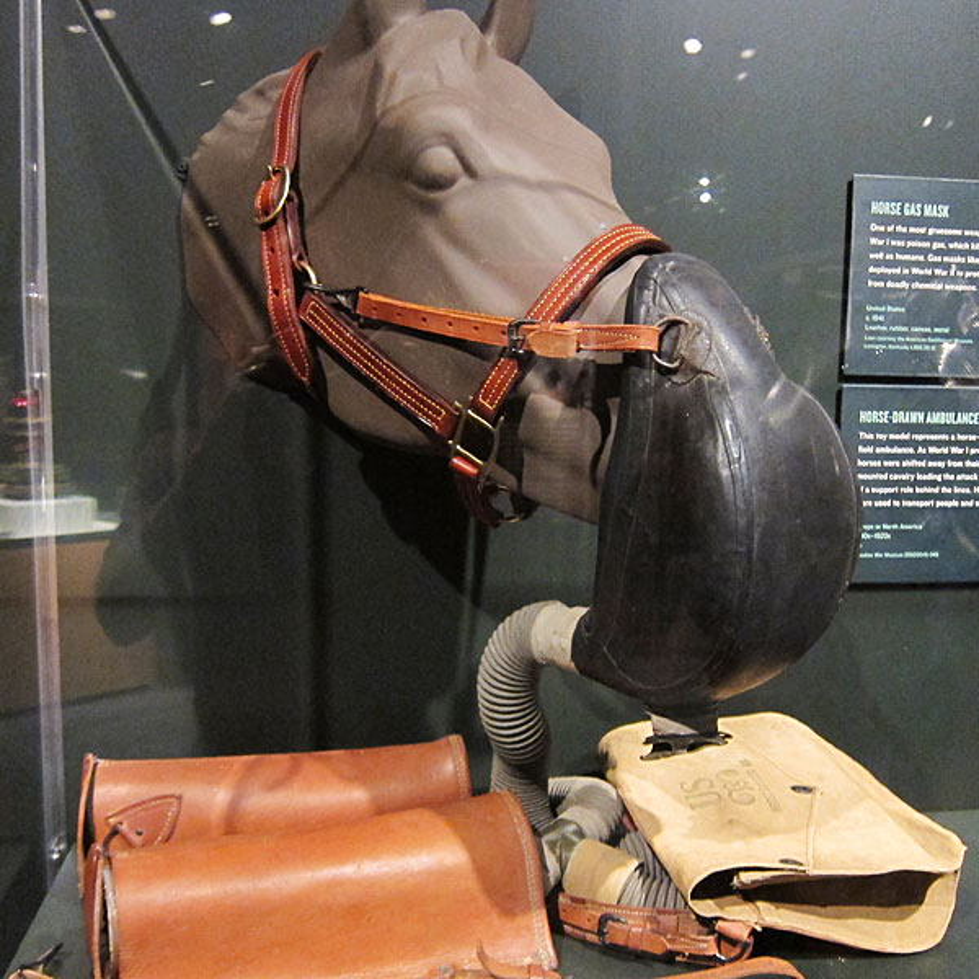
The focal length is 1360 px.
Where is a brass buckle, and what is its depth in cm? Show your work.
Location: (469, 452)
Edges: (467, 402), (482, 485)
Size in pixels = sqrt((482 - 467)^2 + (485 - 402)^2) = 84 px
Physical size ≈ 6.1 cm
Distance = focal length * physical size / size in pixels = 1360 * 6.1 / 84 = 98.8 cm
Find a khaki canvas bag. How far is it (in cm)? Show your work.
Location: (790, 834)
Edges: (601, 749), (953, 906)
Size in pixels = sqrt((953 - 601)^2 + (906 - 749)^2) = 385 px
Physical size ≈ 31.5 cm
Distance = focal length * physical size / size in pixels = 1360 * 31.5 / 385 = 111.3 cm
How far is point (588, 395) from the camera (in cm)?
93.7
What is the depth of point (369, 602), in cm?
129.7
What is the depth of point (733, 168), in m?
1.287
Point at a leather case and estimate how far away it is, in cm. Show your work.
Location: (327, 898)
Edges: (88, 917), (539, 881)
Size in pixels = sqrt((539 - 88)^2 + (917 - 881)^2) = 452 px
Physical size ≈ 33.0 cm
Distance = focal length * physical size / size in pixels = 1360 * 33.0 / 452 = 99.3 cm
